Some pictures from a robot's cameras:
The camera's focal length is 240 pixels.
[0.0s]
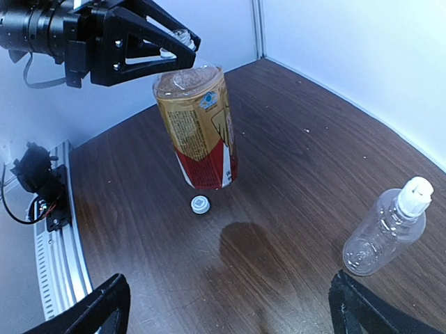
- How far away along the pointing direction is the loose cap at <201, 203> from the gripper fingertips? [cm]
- 27.9 centimetres
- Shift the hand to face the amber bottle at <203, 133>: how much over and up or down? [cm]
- 2.4 centimetres left; 2.7 centimetres up
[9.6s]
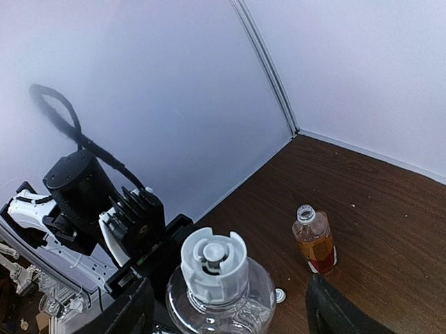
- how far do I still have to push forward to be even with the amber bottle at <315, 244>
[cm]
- 22.3 centimetres
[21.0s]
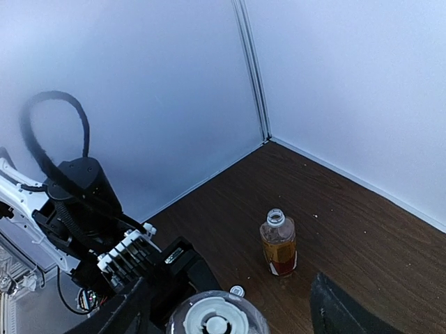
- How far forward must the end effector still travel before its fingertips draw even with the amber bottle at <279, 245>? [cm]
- 25.0 centimetres
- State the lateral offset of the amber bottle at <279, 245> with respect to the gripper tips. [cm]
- 9.3 centimetres right
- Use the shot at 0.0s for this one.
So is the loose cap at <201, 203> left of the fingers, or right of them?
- Left
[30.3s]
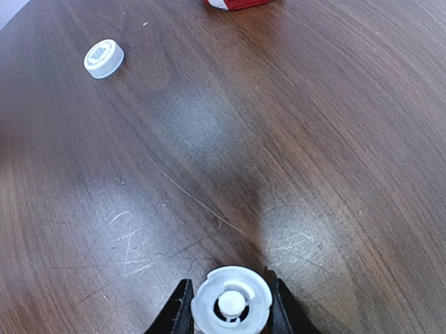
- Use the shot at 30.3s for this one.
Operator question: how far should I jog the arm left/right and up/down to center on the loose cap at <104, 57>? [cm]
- 9.0 centimetres left; 10.1 centimetres up
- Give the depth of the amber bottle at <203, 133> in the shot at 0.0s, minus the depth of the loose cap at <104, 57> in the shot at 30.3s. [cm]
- 7.7 centimetres
